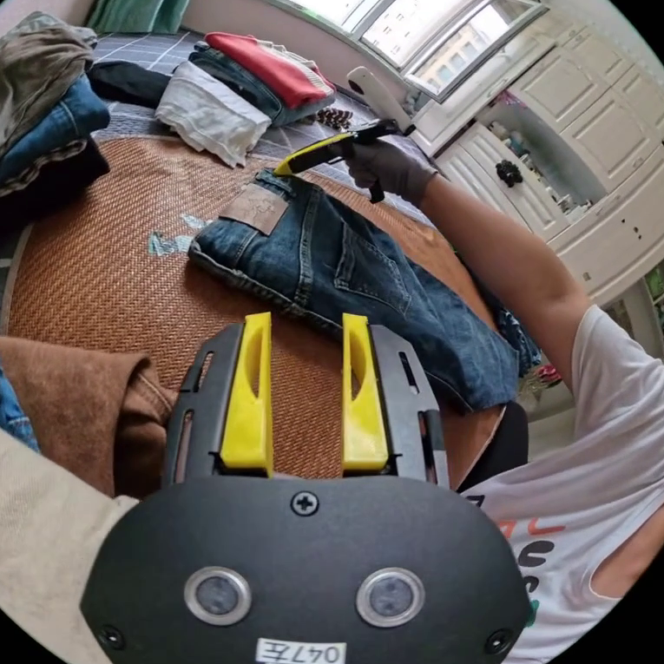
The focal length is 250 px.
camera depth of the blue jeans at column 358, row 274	44.3 cm
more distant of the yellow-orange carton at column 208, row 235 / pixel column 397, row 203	can't see any yellow-orange carton
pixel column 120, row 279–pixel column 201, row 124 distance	43.4 cm
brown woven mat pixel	column 97, row 283
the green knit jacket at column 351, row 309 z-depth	green knit jacket not visible
